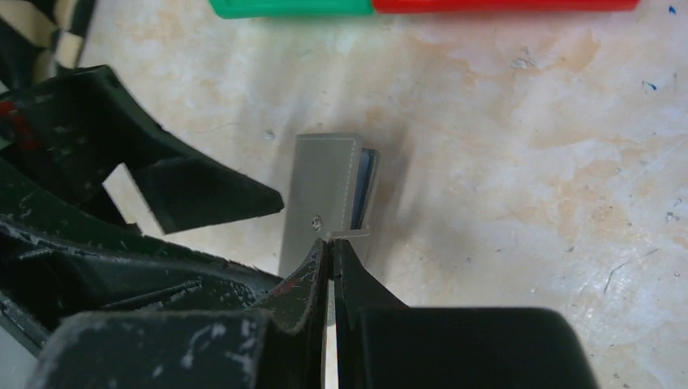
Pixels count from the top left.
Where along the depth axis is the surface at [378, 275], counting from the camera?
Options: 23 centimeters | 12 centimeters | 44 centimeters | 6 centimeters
23 centimeters
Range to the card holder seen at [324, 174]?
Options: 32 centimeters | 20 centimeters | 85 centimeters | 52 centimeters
20 centimeters
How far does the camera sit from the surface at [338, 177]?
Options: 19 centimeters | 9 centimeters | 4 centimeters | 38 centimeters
19 centimeters
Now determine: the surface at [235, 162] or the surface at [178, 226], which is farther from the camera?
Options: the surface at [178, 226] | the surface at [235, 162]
the surface at [235, 162]
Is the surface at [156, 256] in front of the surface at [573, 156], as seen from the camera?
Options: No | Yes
Yes
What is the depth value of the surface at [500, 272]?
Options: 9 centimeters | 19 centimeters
19 centimeters
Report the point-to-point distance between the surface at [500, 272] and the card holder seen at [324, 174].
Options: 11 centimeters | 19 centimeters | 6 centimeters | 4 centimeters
11 centimeters
